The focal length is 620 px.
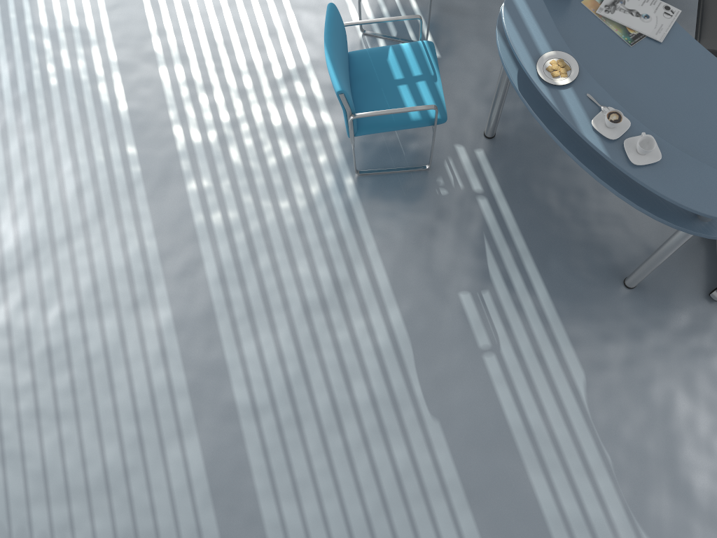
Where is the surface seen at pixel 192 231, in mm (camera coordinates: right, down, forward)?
(-859, -194, 3209)

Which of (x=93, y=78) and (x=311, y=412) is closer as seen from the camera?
(x=311, y=412)

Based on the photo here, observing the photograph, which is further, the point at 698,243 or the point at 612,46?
the point at 698,243

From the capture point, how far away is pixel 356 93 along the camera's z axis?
3009 millimetres

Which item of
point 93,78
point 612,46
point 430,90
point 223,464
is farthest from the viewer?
point 93,78

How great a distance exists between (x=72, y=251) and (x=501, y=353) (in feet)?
7.27

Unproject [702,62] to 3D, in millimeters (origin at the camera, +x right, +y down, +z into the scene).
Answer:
(1408, -844, 2541)

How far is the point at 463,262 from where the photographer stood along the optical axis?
3085 mm

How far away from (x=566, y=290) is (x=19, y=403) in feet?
8.72

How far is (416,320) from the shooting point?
2.99 m

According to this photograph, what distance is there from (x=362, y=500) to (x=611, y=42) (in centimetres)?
222

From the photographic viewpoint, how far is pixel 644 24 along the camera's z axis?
8.57 feet

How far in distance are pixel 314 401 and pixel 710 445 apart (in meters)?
1.76

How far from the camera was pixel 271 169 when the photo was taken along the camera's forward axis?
3319 mm

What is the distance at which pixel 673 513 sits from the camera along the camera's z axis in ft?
8.67

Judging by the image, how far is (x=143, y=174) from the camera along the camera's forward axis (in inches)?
132

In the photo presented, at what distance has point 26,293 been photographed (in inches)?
123

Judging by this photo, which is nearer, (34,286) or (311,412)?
(311,412)

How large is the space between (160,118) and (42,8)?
3.79 feet

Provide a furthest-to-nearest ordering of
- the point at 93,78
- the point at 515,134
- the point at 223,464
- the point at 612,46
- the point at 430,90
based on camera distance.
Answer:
the point at 93,78 > the point at 515,134 > the point at 430,90 > the point at 223,464 > the point at 612,46

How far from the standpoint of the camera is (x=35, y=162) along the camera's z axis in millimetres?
3398

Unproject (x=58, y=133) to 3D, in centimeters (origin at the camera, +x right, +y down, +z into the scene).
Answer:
(-167, -75, 346)

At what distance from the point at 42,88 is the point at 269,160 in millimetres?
1433
